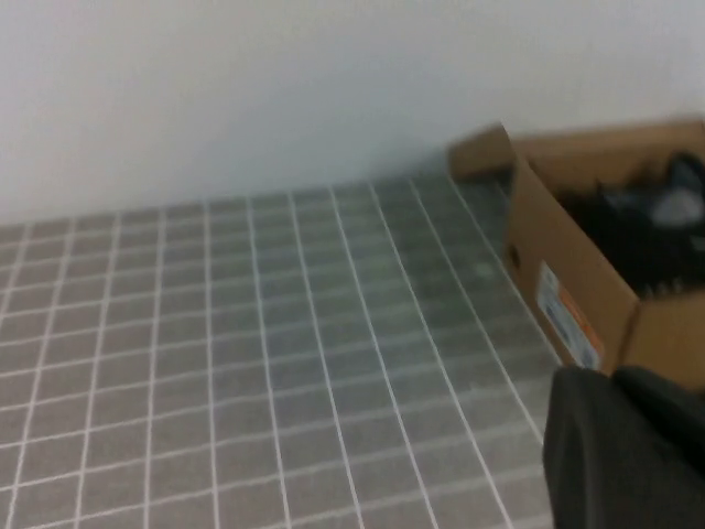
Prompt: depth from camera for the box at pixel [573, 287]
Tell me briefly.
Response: That's 0.52 metres.

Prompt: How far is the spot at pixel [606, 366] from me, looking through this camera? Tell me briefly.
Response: It's 0.48 metres away.

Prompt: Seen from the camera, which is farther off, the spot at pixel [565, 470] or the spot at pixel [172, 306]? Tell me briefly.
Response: It would be the spot at pixel [172, 306].

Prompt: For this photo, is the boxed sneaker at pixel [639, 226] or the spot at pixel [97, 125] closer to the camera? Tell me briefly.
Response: The closer one is the boxed sneaker at pixel [639, 226].

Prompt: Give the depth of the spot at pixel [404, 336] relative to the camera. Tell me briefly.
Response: About 0.58 metres from the camera.

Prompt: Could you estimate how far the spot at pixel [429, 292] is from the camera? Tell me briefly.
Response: Close to 0.63 metres.

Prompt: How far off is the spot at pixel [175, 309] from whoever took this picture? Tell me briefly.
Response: 0.62 metres, roughly.

